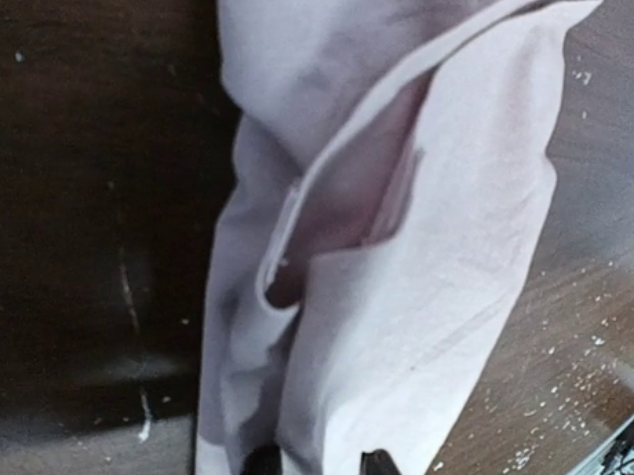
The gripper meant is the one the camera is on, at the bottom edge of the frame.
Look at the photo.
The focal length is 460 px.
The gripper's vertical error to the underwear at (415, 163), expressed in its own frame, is 6.2 cm up.
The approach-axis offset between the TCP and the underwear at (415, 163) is 2.3 cm.
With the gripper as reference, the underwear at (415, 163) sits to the right.
